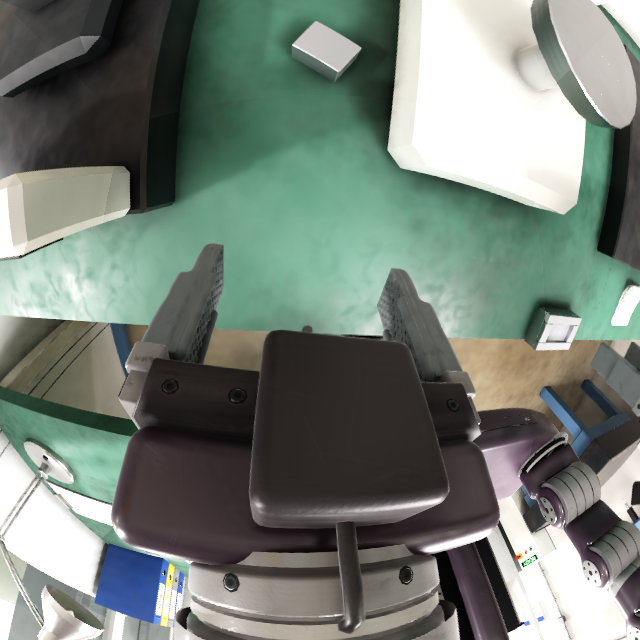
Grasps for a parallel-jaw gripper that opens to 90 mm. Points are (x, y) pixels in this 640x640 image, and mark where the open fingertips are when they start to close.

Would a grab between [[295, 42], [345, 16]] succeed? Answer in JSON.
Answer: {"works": false, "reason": "finger_hits_object"}

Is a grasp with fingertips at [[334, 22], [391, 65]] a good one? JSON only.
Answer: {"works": false, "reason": "misses"}

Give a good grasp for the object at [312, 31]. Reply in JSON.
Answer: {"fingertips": [[302, 82], [344, 29]]}

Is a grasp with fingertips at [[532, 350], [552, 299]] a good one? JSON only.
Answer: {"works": true}

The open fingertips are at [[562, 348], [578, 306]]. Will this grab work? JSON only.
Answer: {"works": false, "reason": "slips"}

